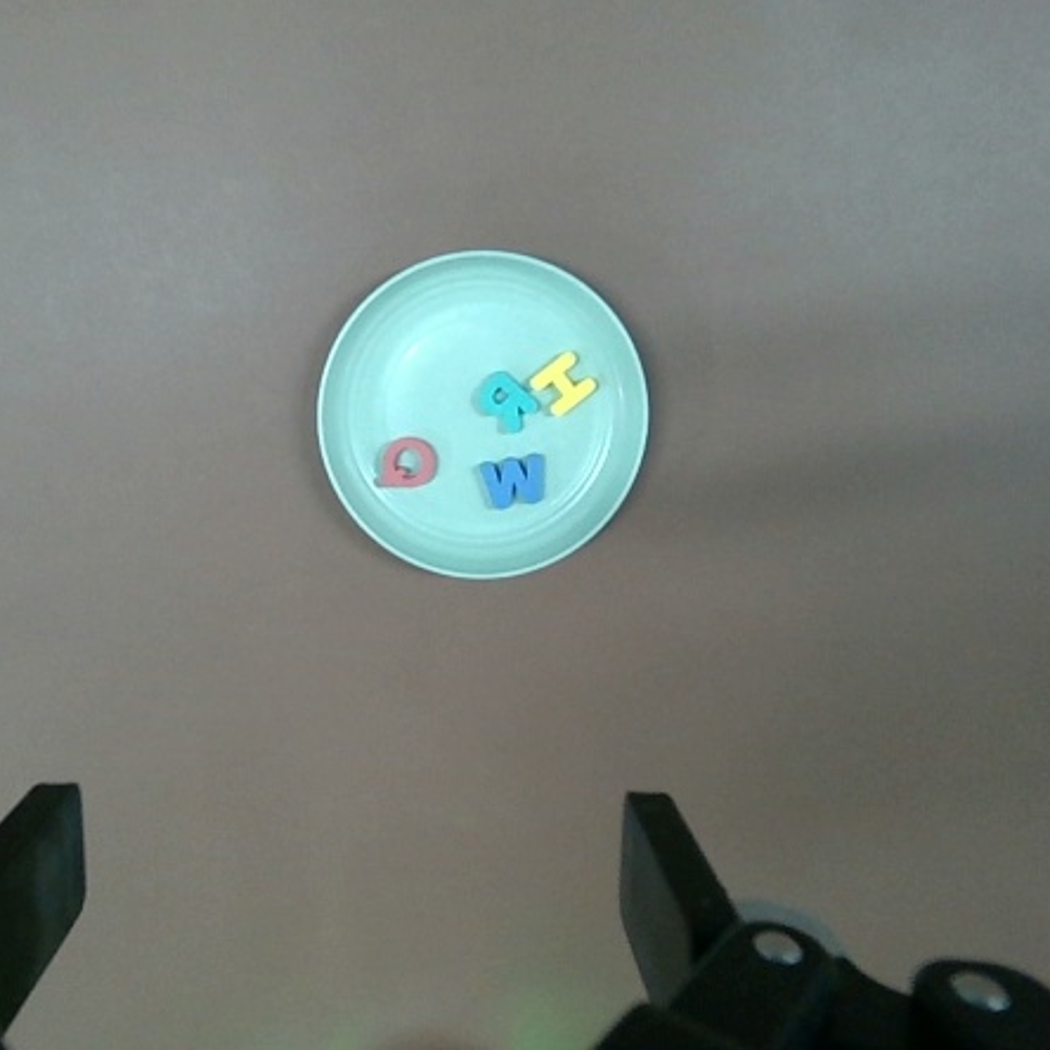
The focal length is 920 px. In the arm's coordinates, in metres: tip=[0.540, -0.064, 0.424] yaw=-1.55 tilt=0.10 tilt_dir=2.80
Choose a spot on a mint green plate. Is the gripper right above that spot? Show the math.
Mint green plate: pixel (459, 318)
Going straight down, the gripper lands at: (420, 467)
Offset right in the picture ~ 0.026 m
Offset up in the picture ~ 0.091 m
Picture right, in the arm's axes = (cos(yaw), sin(yaw)) = (cos(-1.55), sin(-1.55)) = (0.021, -1.000)
Picture up, in the arm's axes = (-sin(yaw), cos(yaw)) = (1.000, 0.021)
Move = offset right * picture right + offset up * picture up = 0.026 * (0.021, -1.000) + 0.091 * (1.000, 0.021) = (0.092, -0.024) m
New position = tip + move = (0.540, -0.064) + (0.092, -0.024) = (0.632, -0.088) m
Length of the move = sqrt(0.092**2 + (-0.024)**2) = 0.095 m
Lined up (within 0.02 m)? 0.095 >= 0.02, so no
